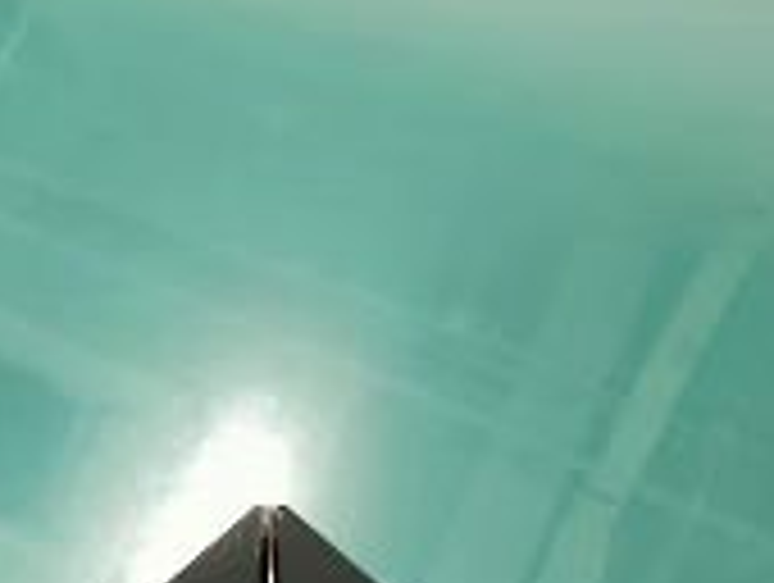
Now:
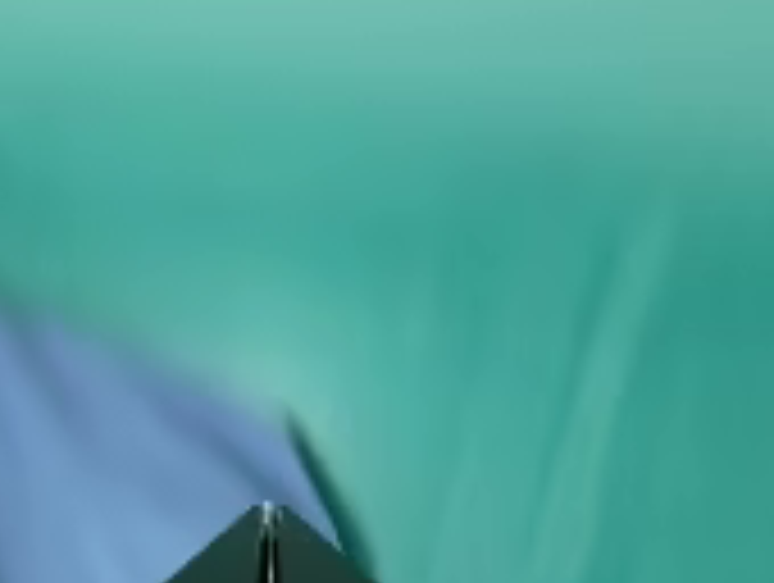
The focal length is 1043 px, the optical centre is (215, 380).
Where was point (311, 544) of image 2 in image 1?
on the gripper
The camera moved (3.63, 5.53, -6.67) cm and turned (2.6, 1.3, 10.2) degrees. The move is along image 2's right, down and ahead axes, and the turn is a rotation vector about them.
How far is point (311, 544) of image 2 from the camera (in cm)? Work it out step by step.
Same point in image 1: it moves with the camera, so can't triangulate
Depth ≈ 14.9 cm
